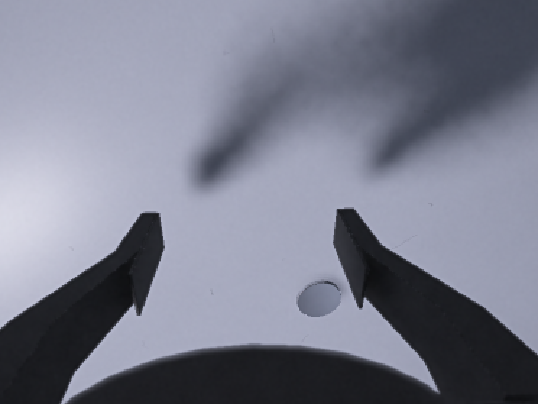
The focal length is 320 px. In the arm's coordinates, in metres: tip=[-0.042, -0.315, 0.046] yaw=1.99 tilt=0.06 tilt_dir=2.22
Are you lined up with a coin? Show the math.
Coin: pixel (318, 299)
Going straight down, the gripper lands at: (245, 198)
Gap right in the picture ≈ 0.036 m
Gap up in the picture ≈ -0.060 m
Picture right, in the arm's axes = (cos(yaw), sin(yaw)) = (cos(1.99), sin(1.99)) = (-0.407, 0.913)
Picture up, in the arm's axes = (-sin(yaw), cos(yaw)) = (-0.913, -0.407)
Move = gap right × picture right + gap up × picture up = 0.036 × (-0.407, 0.913) + (-0.060) × (-0.913, -0.407) = (0.040, 0.057) m
Target = tip + move = (-0.042, -0.315) + (0.040, 0.057) = (-0.002, -0.258) m
Length of the move = √(0.040² + 0.057²) = 0.070 m
Lined up (within 0.02 m)? 0.070 ≥ 0.02, so no
